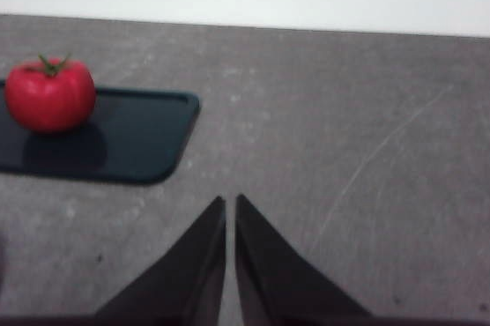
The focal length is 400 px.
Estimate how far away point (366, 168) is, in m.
0.37
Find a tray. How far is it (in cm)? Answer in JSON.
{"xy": [143, 133], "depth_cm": 40.5}
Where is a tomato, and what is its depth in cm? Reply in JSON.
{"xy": [50, 93], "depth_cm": 36.6}
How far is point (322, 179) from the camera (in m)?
0.35
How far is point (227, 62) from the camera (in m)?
0.58
